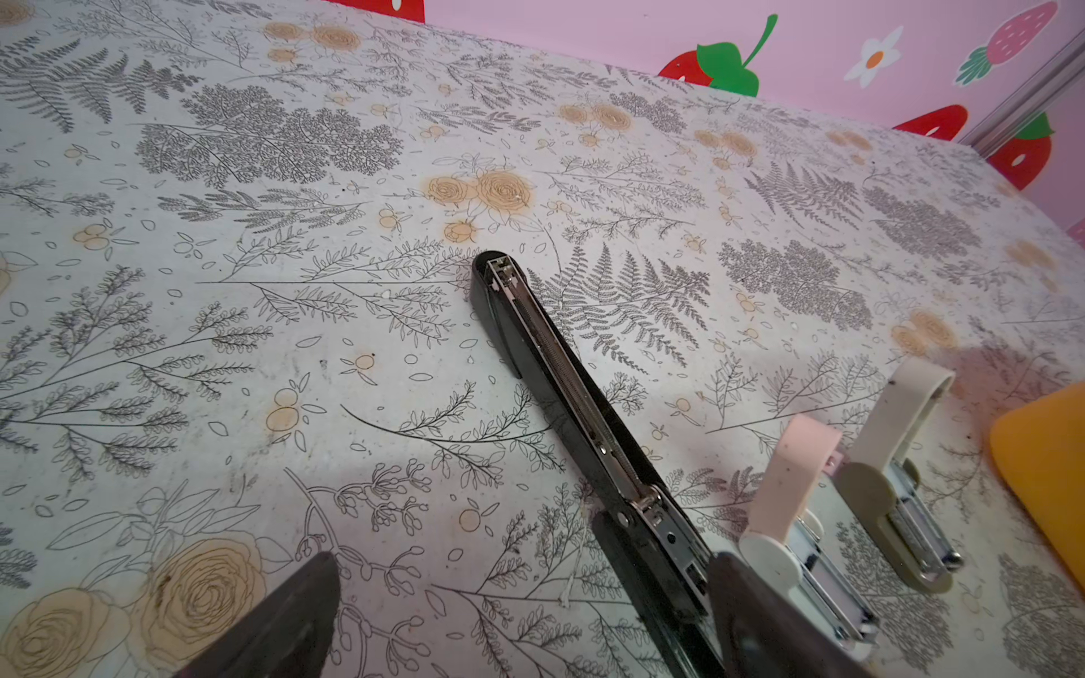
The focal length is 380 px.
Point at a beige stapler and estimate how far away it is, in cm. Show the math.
Pixel: (892, 469)
Edge pixels: (890, 379), (900, 578)
Size in pixels = sqrt((900 - 890)**2 + (578 - 379)**2) = 199 px
True size ~ 9.9 cm
Distance from the camera = focal length * true size / size in pixels = 380 * 9.9 / 199 = 18.9 cm
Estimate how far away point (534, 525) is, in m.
0.17
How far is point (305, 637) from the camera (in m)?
0.08
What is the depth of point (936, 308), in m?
0.33
